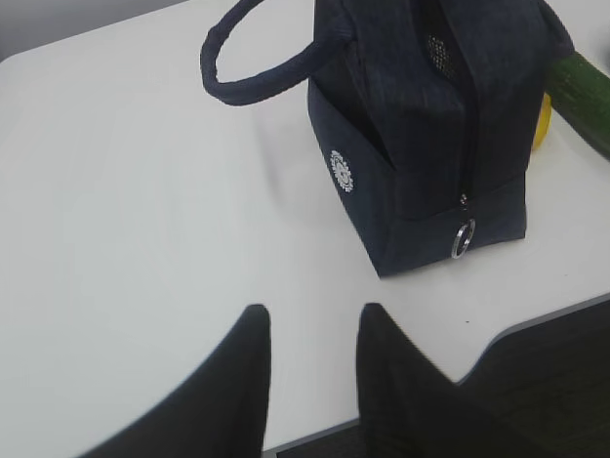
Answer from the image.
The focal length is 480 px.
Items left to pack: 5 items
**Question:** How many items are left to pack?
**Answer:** 5 items

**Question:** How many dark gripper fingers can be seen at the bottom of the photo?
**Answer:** There are two gripper fingers.

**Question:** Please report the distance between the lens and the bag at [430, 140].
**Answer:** About 27.6 centimetres.

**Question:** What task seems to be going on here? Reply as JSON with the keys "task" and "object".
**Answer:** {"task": "reaching toward or handling a bag on a table", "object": "dark blue bag"}

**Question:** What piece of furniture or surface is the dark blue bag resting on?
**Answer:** on a white tabletop

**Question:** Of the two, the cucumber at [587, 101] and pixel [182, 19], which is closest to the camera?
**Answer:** The cucumber at [587, 101].

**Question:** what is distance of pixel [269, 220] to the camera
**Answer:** About 44.5 centimetres.

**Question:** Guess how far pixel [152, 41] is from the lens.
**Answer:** About 65.8 centimetres.

